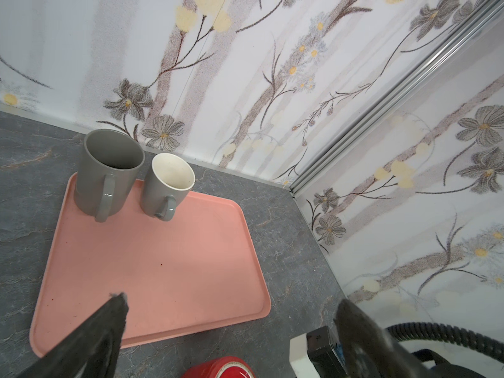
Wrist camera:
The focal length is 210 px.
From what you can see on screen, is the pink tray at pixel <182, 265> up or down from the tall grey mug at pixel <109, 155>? Down
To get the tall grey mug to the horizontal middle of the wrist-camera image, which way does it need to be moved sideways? Right
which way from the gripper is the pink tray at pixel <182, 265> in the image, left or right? Left
